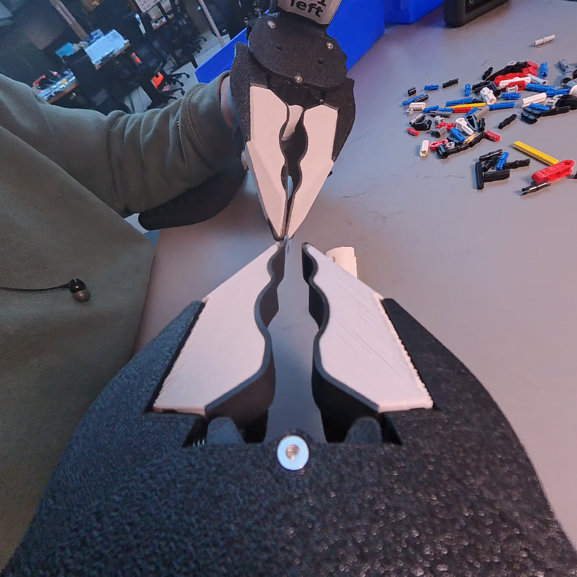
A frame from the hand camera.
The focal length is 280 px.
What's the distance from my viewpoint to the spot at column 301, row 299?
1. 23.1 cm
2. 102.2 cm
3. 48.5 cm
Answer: 1
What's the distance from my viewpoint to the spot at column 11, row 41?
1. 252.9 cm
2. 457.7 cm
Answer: 2
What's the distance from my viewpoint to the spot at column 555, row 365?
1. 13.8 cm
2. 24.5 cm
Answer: 1
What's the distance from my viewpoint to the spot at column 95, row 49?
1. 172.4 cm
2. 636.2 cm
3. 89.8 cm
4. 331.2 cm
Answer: 4
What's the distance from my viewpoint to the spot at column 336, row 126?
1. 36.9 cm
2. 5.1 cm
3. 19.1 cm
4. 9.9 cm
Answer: 3
